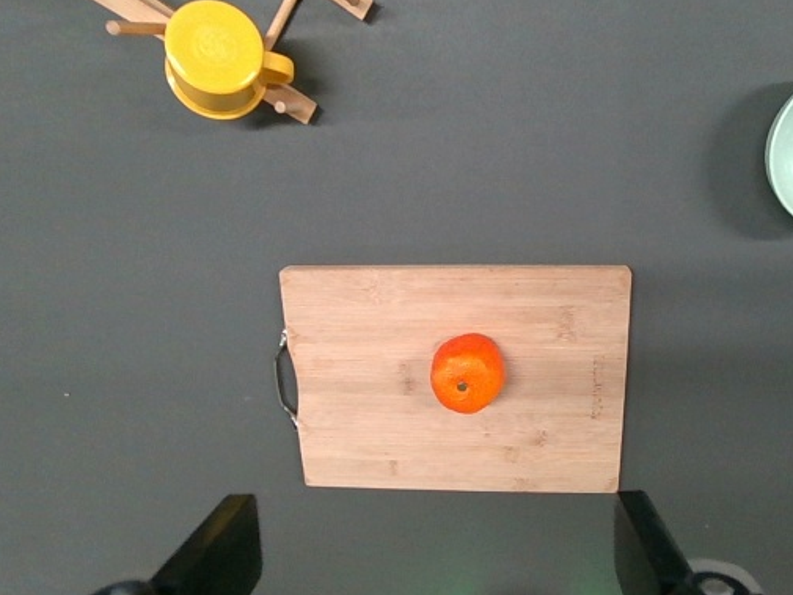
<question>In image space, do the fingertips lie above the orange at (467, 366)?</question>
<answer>Nope</answer>
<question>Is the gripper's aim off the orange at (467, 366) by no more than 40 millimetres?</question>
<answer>Yep</answer>
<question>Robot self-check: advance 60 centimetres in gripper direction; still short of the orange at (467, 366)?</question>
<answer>Nope</answer>
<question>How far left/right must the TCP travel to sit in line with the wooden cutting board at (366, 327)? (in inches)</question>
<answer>3.8 left</answer>
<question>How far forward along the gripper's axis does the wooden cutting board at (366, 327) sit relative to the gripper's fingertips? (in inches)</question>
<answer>16.8</answer>
